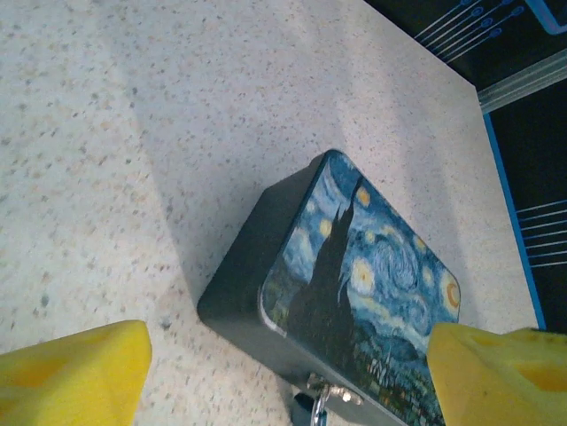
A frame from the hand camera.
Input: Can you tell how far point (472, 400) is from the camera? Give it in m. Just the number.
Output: 0.072
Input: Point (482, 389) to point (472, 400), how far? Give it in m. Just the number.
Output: 0.005
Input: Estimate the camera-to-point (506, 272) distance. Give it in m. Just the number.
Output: 0.559
